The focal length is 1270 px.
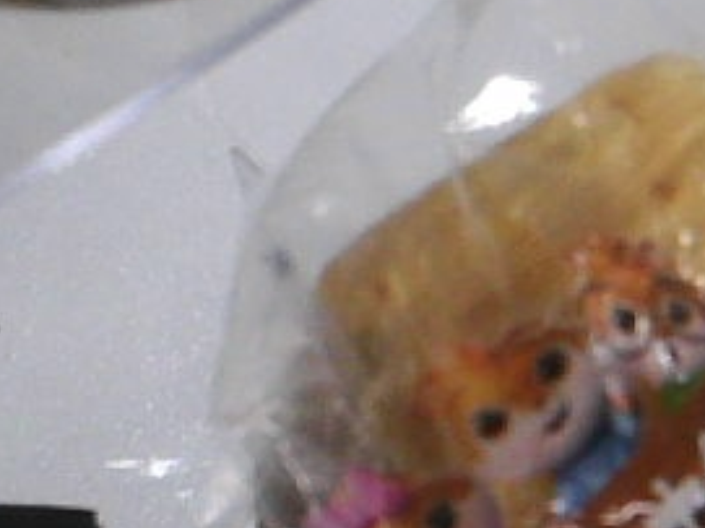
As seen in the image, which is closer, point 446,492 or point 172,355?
point 446,492

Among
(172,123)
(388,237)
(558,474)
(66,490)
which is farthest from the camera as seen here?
(172,123)

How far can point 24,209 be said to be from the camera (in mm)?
356

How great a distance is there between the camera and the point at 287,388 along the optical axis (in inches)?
5.54

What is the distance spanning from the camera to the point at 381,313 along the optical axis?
13.4cm

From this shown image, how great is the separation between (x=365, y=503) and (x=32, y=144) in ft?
0.893

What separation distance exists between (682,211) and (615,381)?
0.021 metres

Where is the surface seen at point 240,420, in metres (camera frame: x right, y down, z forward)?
(-0.027, 0.037, 0.308)

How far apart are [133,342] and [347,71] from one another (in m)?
0.103

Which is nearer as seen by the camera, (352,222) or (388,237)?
(388,237)

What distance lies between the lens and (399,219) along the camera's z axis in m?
0.145

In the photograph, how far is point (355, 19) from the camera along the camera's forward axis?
1.258 ft

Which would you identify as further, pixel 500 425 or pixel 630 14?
pixel 630 14

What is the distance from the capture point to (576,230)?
0.127 m

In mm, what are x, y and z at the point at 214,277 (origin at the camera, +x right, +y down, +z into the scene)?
(-35, 3, 336)

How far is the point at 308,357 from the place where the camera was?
14.4cm

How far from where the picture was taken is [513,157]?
14.0cm

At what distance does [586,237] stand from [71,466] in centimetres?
20.9

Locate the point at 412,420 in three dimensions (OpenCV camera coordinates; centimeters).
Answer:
(0.6, 1.5, 12.0)

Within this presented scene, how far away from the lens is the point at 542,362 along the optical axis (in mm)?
117

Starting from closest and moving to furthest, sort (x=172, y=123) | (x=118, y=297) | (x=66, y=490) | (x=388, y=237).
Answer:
(x=388, y=237)
(x=66, y=490)
(x=118, y=297)
(x=172, y=123)
